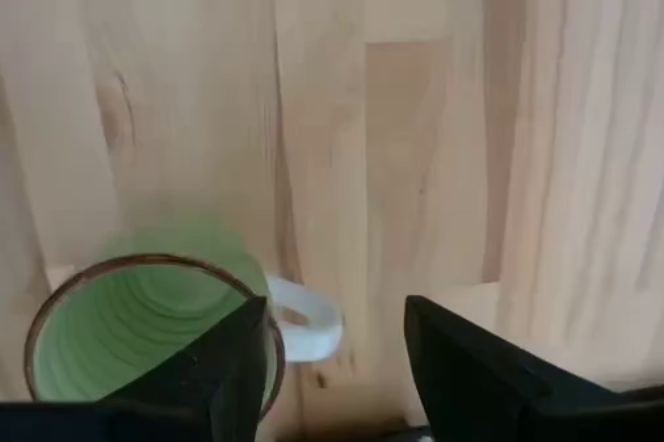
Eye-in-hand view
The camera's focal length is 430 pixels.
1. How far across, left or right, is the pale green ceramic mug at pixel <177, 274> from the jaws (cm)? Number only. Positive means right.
-8.1
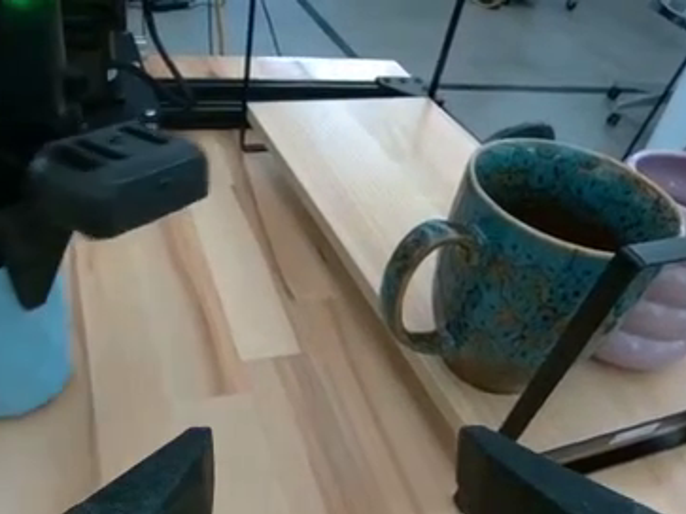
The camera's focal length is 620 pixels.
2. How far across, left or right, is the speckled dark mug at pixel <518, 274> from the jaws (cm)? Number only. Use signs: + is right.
9.3
